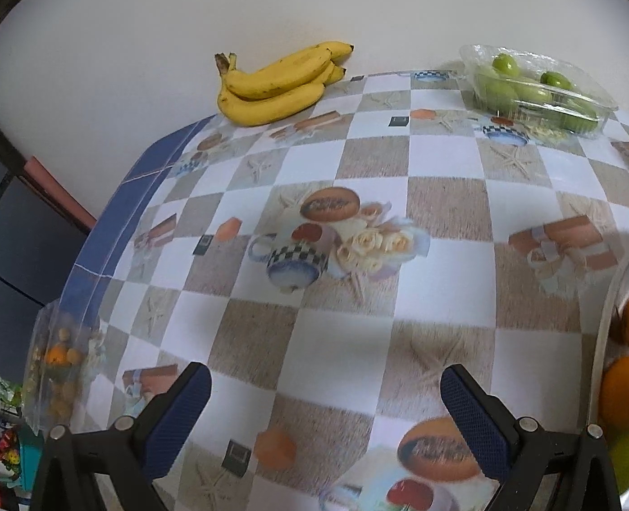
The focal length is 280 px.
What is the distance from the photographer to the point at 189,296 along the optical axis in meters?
0.240

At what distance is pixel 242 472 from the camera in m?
0.139

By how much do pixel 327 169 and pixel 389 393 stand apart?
8.00 inches

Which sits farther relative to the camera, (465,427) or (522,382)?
(522,382)

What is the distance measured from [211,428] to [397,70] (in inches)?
19.59

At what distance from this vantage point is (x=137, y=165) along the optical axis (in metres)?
0.555

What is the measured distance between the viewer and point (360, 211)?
0.718 ft

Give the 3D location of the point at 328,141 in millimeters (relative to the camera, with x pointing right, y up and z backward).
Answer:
(15, 126, -286)

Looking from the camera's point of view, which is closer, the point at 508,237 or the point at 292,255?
the point at 508,237

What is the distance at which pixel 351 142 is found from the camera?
27.0 cm

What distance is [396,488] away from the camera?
10.8 cm

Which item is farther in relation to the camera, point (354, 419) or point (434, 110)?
point (434, 110)

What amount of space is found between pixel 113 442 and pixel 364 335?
148 mm

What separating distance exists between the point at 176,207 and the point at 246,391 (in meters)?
0.267

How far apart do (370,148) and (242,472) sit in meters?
0.295

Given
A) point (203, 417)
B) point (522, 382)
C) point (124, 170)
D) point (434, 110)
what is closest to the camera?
point (522, 382)

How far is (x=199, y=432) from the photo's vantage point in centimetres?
16.5

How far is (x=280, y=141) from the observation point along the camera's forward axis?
322 millimetres

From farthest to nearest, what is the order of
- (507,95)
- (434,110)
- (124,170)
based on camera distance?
(124,170) > (434,110) > (507,95)

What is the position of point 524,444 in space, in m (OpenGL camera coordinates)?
(0.059, -0.051, -0.046)

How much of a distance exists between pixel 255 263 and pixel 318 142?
155mm

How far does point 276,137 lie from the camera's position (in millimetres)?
331

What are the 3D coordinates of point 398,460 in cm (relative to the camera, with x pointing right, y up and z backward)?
(4.7, -11.3, -11.7)
